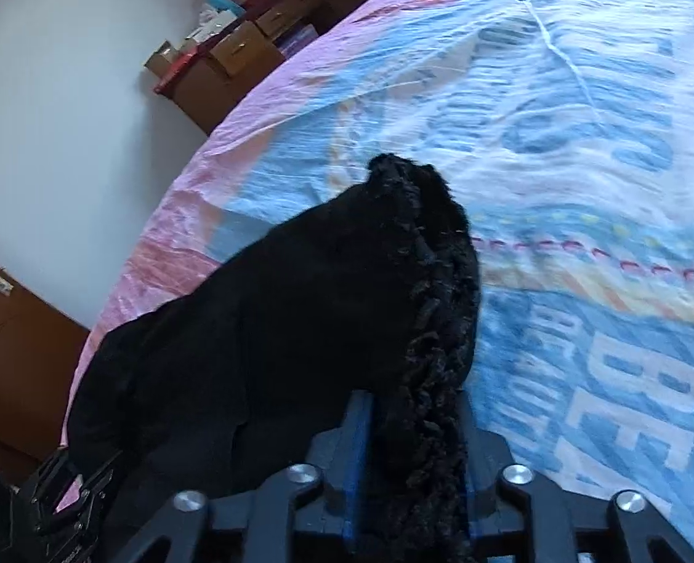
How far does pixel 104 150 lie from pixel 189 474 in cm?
205.1

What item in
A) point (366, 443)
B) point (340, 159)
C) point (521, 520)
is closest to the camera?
point (521, 520)

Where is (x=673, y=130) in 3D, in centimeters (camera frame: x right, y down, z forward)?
(15.3, -7.9, 12.1)

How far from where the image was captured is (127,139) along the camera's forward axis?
1.681m

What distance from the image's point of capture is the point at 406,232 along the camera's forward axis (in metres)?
0.115

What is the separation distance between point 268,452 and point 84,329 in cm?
197.0

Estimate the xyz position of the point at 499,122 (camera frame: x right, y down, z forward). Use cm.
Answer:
(8.6, -9.5, 19.5)

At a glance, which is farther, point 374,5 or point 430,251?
point 374,5

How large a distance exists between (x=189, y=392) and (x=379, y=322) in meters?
0.117

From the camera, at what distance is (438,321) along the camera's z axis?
4.20 inches

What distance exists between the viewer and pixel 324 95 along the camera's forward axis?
0.346m

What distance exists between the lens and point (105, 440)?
0.659ft

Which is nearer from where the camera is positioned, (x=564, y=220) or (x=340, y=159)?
(x=564, y=220)

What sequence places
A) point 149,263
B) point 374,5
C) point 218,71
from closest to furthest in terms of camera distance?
point 149,263, point 374,5, point 218,71

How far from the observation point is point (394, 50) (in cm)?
33.8

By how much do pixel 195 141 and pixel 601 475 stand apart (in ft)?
7.400

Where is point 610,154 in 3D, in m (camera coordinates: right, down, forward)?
(0.120, -0.063, 0.139)

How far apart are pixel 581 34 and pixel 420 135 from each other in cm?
15.6

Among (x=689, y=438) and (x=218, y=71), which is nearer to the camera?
(x=689, y=438)

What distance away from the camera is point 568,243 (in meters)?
0.132

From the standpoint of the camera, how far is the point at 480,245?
0.524ft

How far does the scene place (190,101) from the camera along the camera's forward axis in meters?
1.700

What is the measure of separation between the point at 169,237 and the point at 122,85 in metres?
1.896
